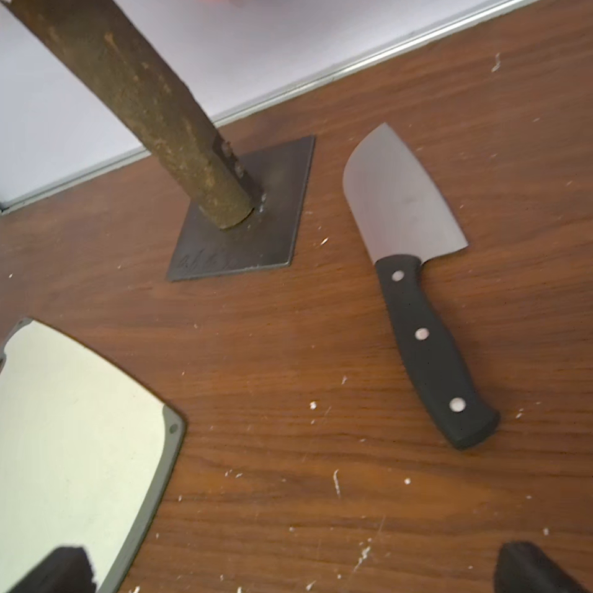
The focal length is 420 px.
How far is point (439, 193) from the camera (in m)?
0.324
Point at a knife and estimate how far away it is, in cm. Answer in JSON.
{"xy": [401, 211], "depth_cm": 33.3}
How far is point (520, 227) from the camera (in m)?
0.286
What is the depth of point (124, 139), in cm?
56.4
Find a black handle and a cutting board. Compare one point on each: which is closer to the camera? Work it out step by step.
Black handle: at (463, 415), depth: about 23.1 cm
Cutting board: at (53, 469), depth: about 39.2 cm
Comparison: 23.1 < 39.2
Closer to the camera: black handle
